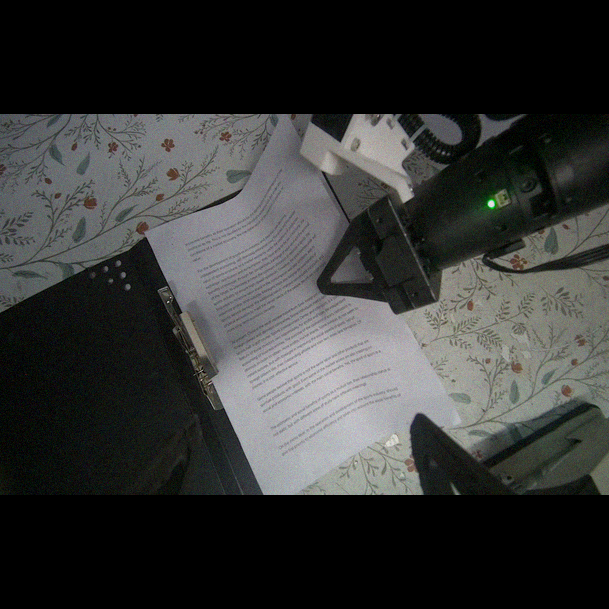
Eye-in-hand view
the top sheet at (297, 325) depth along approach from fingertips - 14.5 cm.
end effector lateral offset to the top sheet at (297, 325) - 0.6 cm left.
